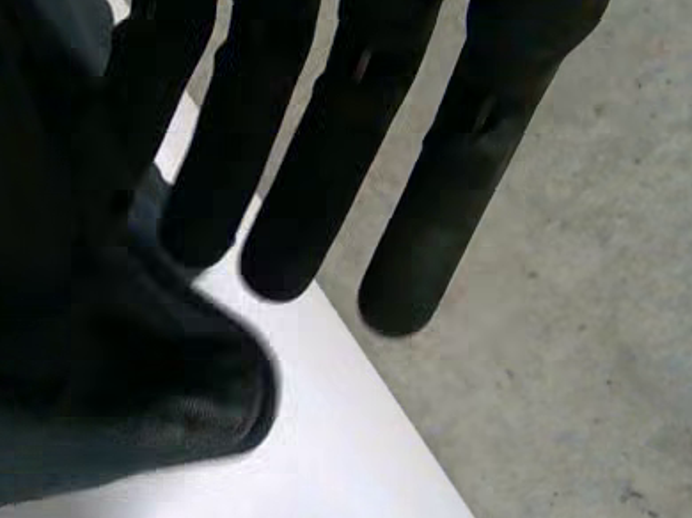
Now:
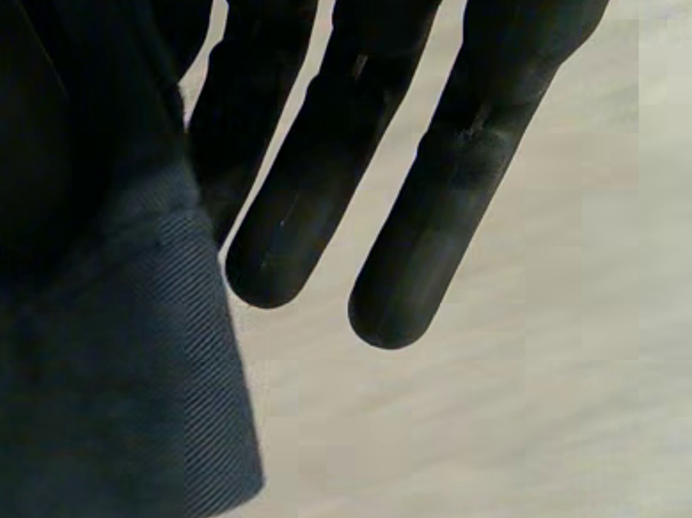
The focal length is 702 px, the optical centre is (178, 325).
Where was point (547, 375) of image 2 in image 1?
out of view
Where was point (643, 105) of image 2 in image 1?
out of view
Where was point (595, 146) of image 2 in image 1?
out of view
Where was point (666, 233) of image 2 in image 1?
out of view
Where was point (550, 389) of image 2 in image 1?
out of view
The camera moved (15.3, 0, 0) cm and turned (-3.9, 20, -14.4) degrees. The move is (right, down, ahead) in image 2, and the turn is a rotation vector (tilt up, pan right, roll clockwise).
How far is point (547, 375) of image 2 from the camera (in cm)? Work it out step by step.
In image 1: out of view, so can't triangulate
Estimated depth ≈ 55.2 cm
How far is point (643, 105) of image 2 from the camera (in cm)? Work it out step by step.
In image 1: out of view, so can't triangulate
Estimated depth ≈ 52.8 cm
